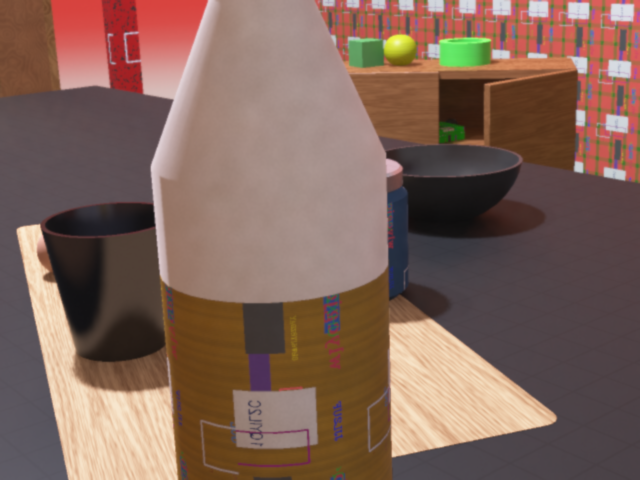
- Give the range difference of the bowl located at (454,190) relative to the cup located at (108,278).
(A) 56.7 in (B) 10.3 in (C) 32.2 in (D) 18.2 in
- B
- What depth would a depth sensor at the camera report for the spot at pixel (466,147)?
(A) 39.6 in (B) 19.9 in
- A
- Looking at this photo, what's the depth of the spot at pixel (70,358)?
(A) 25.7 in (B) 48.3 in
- A
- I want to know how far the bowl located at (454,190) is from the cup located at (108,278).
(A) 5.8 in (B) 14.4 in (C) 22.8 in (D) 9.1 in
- B
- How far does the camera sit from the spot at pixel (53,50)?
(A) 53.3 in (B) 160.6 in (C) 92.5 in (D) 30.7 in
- C
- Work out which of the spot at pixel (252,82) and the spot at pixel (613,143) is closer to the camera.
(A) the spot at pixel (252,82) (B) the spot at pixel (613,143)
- A
